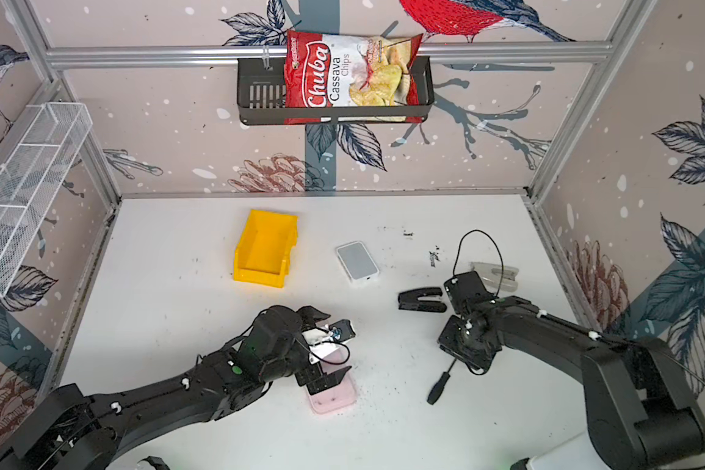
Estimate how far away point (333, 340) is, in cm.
69.2
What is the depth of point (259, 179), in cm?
124.5
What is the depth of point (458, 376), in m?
0.91
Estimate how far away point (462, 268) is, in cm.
107.1
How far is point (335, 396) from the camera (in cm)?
85.1
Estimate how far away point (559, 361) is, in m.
0.55
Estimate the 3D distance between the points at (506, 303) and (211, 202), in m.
0.84
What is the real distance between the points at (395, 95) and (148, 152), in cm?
66.4
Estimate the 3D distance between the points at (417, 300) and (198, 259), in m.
0.53
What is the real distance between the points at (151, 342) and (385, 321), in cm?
51.7
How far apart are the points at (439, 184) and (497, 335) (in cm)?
67.2
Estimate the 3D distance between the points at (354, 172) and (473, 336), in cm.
63.2
